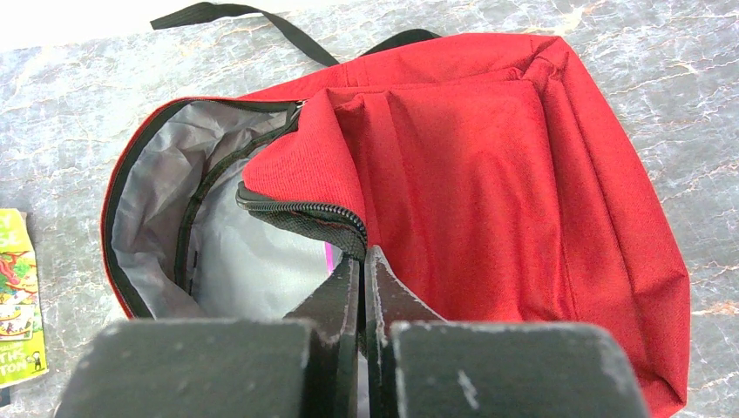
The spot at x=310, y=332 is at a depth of 3.7 cm.
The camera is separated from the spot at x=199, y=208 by 38.9 cm.
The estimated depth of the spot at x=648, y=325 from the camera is 27.2 cm.
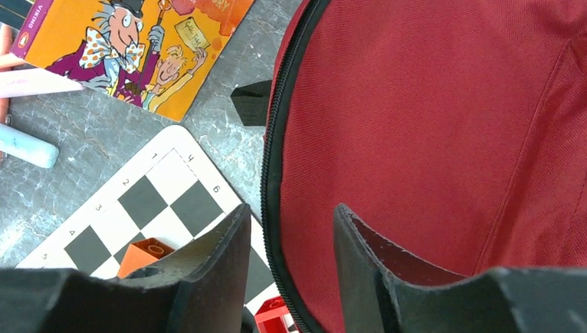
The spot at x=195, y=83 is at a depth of 29.0 cm.
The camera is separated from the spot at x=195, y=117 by 30.0 cm.
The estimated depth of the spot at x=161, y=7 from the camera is 23.0 cm.
